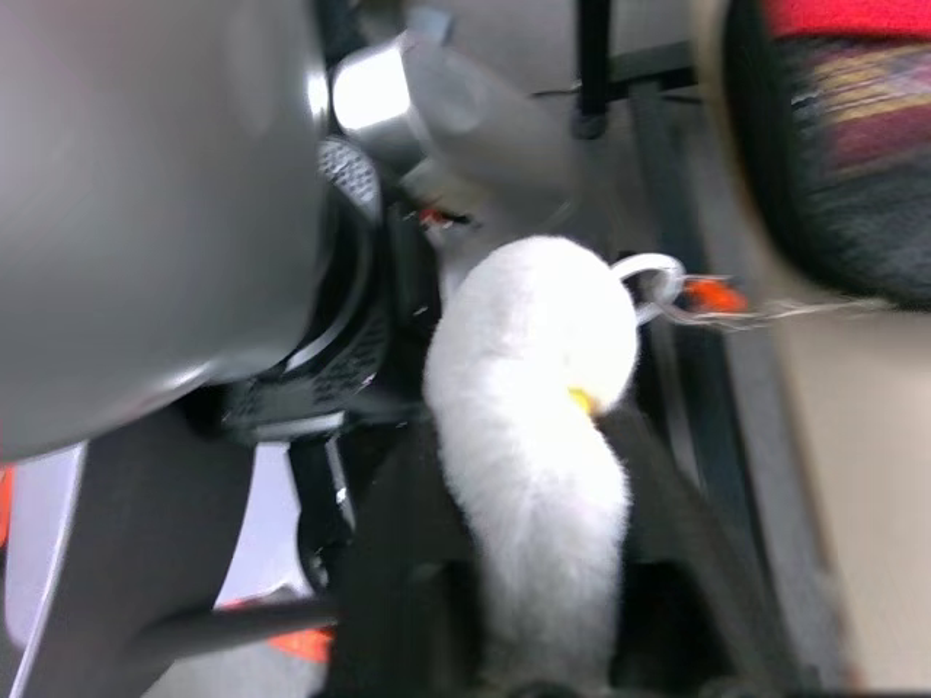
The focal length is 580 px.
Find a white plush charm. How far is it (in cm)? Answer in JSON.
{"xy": [534, 342], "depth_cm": 7.0}
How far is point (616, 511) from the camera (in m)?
0.060
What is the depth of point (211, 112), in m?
0.103
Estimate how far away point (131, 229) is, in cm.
9.6
